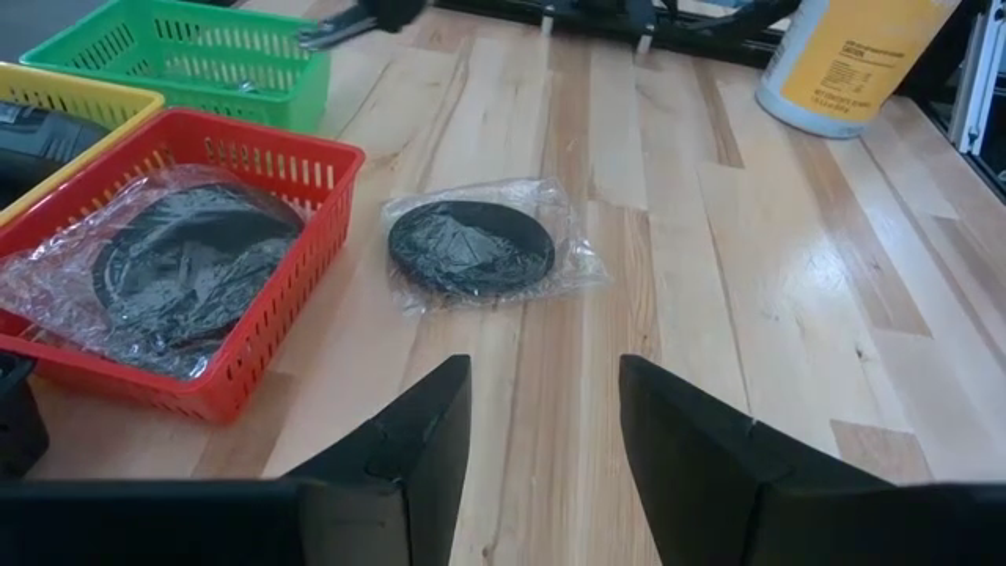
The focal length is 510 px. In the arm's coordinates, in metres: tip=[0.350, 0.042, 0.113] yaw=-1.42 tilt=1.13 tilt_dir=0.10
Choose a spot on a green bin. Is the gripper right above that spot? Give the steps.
Green bin: at (217, 57)
Spot straight below the gripper: (499, 559)
Offset right in the picture ≈ -0.221 m
Offset up in the picture ≈ 0.328 m
Picture right, in the arm's axes = (cos(yaw), sin(yaw)) = (cos(-1.42), sin(-1.42)) = (0.150, -0.989)
Picture up, in the arm's axes = (-sin(yaw), cos(yaw)) = (0.989, 0.150)
Move = offset right × picture right + offset up × picture up = -0.221 × (0.150, -0.989) + 0.328 × (0.989, 0.150) = (0.291, 0.268) m
New position = tip + move = (0.350, 0.042) + (0.291, 0.268) = (0.641, 0.310) m
Distance to move = √(0.291² + 0.268²) = 0.396 m
Lined up (within 0.02 m)? 0.396 ≥ 0.02, so no
